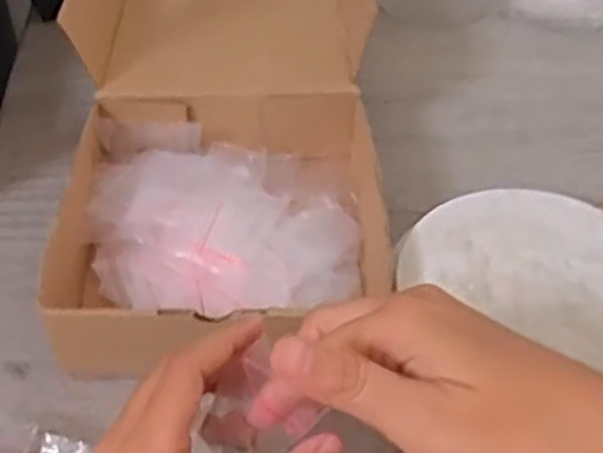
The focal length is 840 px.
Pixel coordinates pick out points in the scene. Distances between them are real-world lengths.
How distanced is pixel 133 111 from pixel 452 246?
20.0 cm

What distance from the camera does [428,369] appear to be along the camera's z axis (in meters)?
0.267

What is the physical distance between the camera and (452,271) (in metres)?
0.427

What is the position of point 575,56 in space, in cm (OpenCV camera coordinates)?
(19.3, -12.1, 61.1)

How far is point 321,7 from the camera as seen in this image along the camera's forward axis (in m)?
0.567

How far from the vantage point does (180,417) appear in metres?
0.288

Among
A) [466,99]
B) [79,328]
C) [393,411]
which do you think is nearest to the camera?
[393,411]

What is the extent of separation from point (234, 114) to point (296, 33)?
0.085m

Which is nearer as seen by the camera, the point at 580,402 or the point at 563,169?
the point at 580,402

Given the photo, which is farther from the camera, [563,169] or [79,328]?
[563,169]

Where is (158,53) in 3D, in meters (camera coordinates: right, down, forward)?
(-0.092, -0.112, 0.532)

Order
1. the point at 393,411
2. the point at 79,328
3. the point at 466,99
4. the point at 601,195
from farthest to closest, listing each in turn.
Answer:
the point at 466,99, the point at 601,195, the point at 79,328, the point at 393,411

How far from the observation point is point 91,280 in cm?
45.1

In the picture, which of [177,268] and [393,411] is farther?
[177,268]

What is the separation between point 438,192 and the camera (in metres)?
0.516

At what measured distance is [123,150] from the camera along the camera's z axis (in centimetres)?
50.8

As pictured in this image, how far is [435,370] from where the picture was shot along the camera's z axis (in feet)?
0.870

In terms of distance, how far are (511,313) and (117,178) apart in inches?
9.32

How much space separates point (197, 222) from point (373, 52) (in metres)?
0.217

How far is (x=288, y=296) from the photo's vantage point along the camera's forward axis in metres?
0.438

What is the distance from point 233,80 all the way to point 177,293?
14.6 centimetres

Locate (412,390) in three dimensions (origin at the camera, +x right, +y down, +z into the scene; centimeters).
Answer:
(3.3, 4.8, 25.5)

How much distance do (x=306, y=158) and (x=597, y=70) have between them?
0.228m
